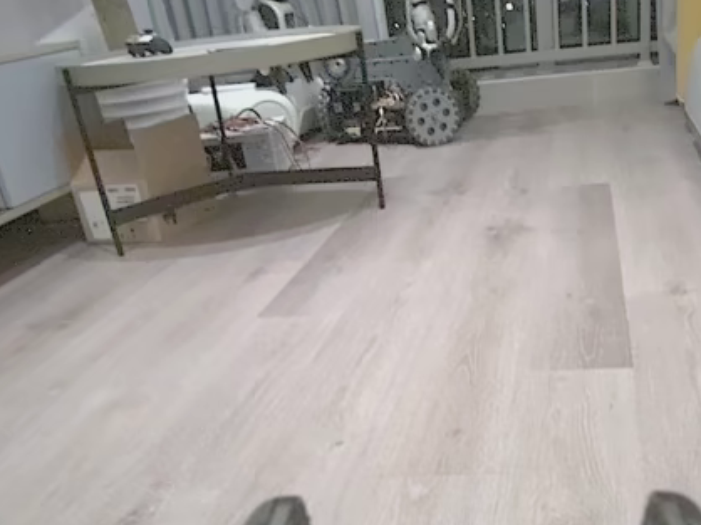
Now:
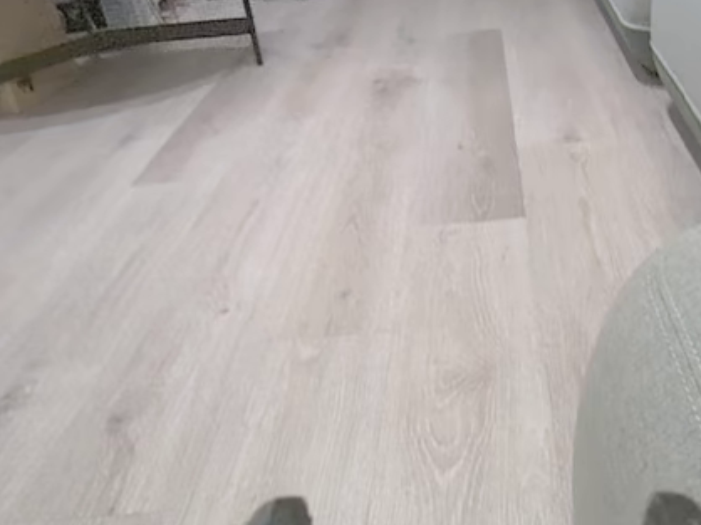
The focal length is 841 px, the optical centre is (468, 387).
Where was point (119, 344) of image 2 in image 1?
[239, 470]
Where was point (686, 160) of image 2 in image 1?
out of view
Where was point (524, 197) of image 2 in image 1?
[631, 346]
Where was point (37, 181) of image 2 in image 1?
[173, 307]
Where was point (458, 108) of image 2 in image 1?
[568, 257]
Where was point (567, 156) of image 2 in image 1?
[675, 310]
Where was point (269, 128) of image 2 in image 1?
[387, 268]
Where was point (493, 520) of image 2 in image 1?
out of view
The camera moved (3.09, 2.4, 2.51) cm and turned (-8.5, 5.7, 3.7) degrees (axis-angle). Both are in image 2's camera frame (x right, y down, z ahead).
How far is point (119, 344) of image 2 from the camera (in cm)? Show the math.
In image 1: (239, 470)
Lens distortion: small
Without the rotation = (239, 470) rotated by (8.5, -5.7, -3.7) degrees = (150, 363)
Disparity in x = 150 - 119 = 31 px
Pixels from centre = 150 - 468 = -318 px
Depth = (focal length * move right - pixels from centre * move ahead) / disparity = (841 * 3.09 - (-318) * 2.51) / 31 = (2598.69 - (-798.18)) / 31 = 3396.87 / 31 = 109.6 cm
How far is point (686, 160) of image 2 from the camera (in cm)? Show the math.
In image 1: out of view, so can't triangulate
Depth by eye: about 140.6 cm
